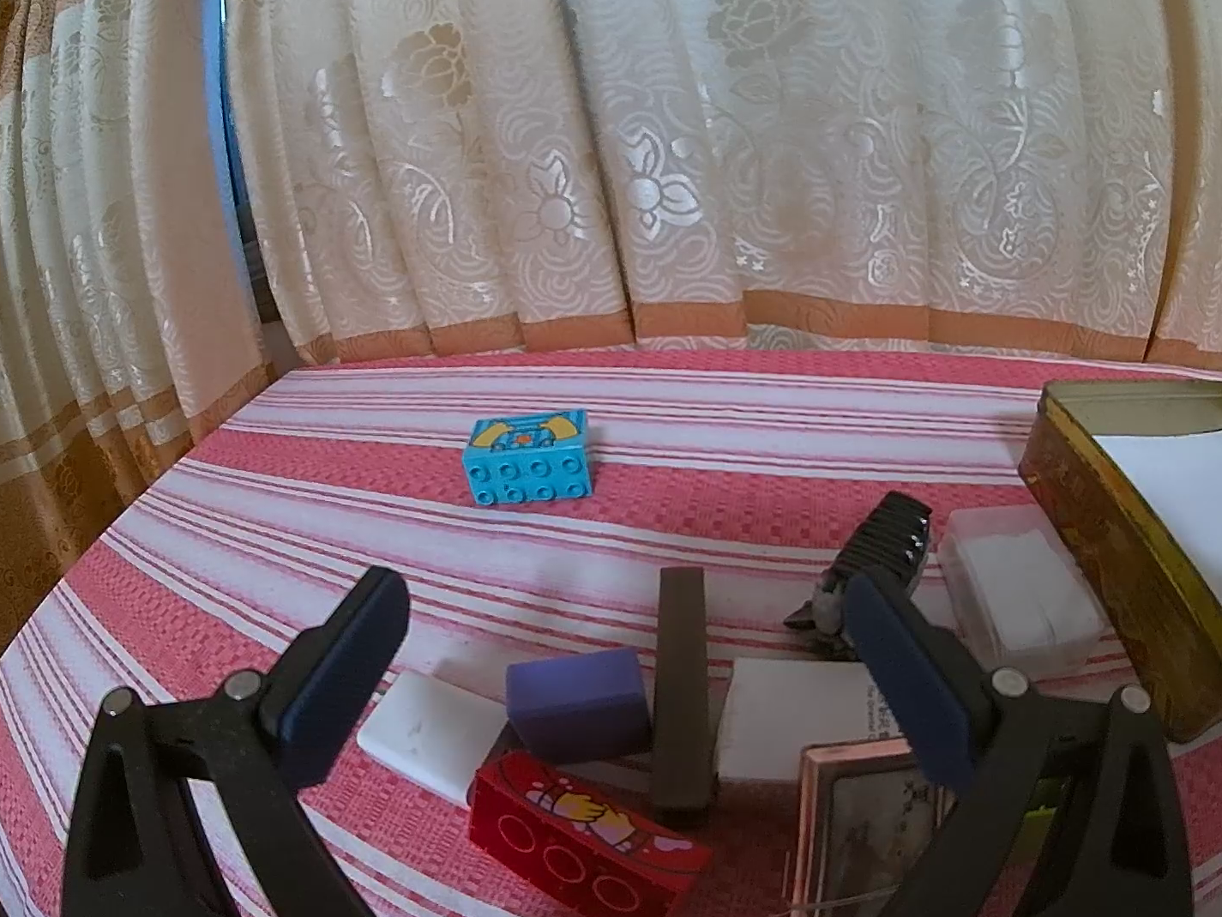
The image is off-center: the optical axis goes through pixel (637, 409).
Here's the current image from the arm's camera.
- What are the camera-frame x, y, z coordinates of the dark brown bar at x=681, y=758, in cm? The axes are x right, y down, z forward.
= 1.5, 9.2, 12.2
